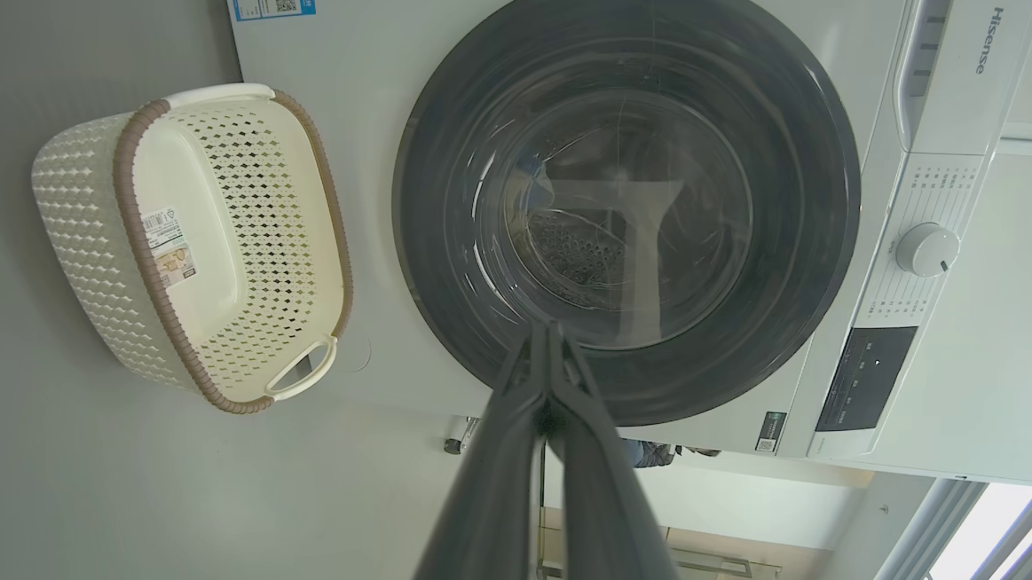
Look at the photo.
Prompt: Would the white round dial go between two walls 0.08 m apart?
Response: Yes.

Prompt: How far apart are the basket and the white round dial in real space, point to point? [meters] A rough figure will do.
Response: 0.69 m.

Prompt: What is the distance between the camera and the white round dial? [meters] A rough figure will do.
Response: 0.39 m.

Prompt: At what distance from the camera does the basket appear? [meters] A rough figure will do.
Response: 0.28 m.

